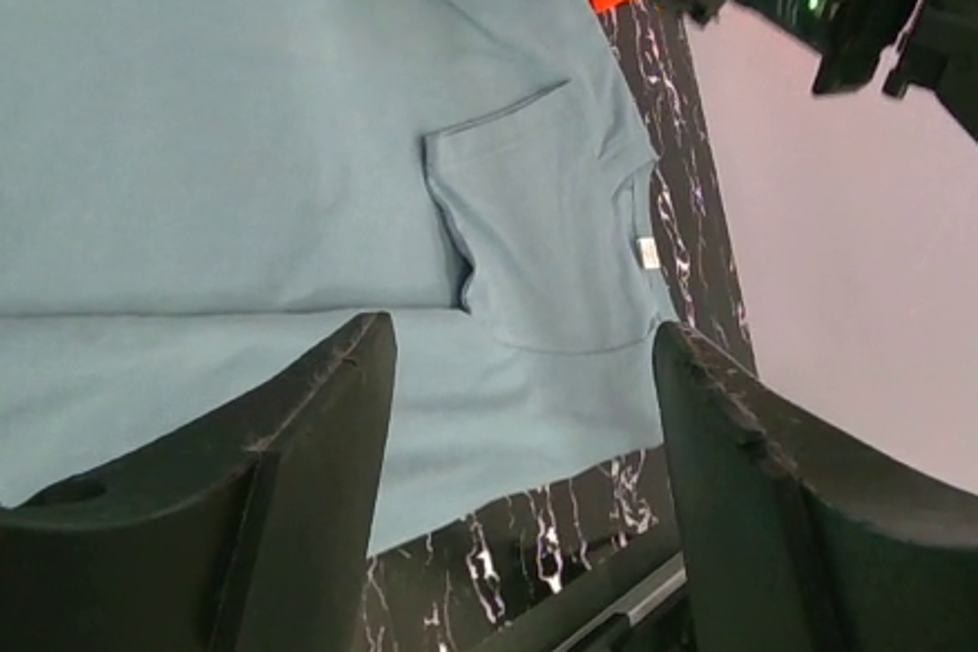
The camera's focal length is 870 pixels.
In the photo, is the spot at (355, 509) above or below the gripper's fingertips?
Below

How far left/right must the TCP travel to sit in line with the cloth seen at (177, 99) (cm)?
Left by 16.3 cm

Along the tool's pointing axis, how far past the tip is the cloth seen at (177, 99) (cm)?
Around 21.7 cm

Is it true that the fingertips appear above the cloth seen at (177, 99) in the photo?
No

